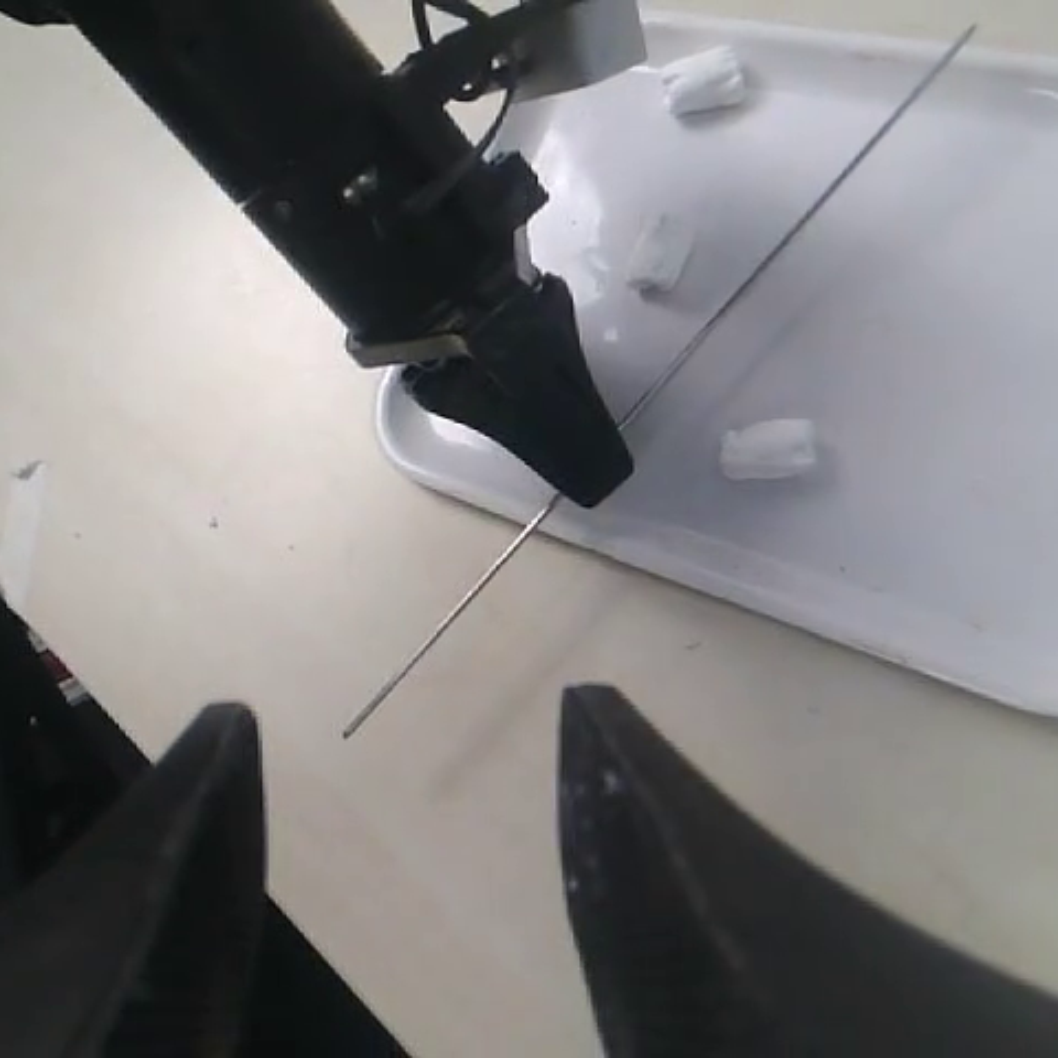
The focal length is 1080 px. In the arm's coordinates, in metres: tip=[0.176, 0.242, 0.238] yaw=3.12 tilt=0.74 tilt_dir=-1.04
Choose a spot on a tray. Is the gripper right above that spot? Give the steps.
Tray: at (955, 439)
Where the gripper would land: (735, 783)
Gap right in the picture ≈ 0.072 m
Gap up in the picture ≈ 0.105 m
Picture right, in the arm's axes = (cos(yaw), sin(yaw)) = (cos(3.12), sin(3.12)) = (-1.000, 0.022)
Picture up, in the arm's axes = (-sin(yaw), cos(yaw)) = (-0.022, -1.000)
Move = gap right × picture right + gap up × picture up = 0.072 × (-1.000, 0.022) + 0.105 × (-0.022, -1.000) = (-0.074, -0.103) m
New position = tip + move = (0.176, 0.242) + (-0.074, -0.103) = (0.102, 0.139) m
Distance to move = √((-0.074)² + (-0.103)²) = 0.127 m
Lined up (within 0.02 m)? 0.127 ≥ 0.02, so no
